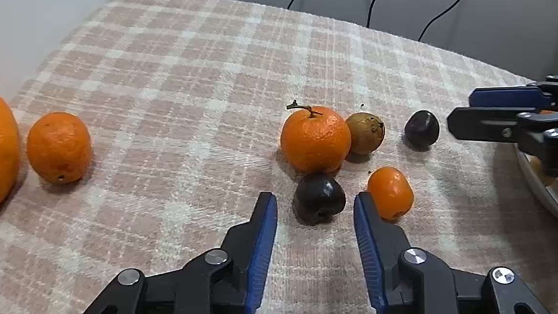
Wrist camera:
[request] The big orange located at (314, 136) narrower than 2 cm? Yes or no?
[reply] no
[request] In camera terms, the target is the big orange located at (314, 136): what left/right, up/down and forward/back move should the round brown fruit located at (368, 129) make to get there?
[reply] left 3.0 cm / down 0.3 cm / back 1.9 cm
